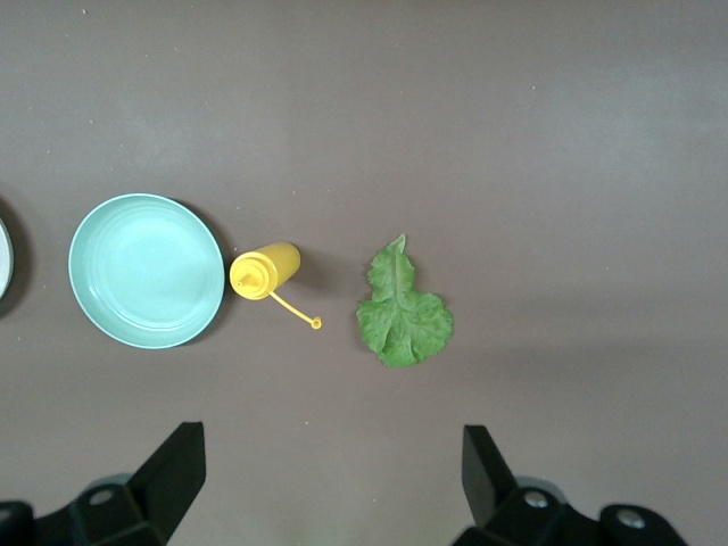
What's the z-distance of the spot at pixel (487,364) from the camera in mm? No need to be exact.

about 581 mm

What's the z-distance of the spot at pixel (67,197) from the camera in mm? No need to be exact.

about 560 mm

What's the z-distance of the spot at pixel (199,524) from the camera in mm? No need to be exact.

about 638 mm

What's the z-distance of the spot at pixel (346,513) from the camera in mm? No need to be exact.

about 627 mm

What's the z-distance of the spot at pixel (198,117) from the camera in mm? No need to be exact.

about 539 mm

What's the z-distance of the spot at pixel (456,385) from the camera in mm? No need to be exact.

about 588 mm

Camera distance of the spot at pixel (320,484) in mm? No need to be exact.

about 620 mm

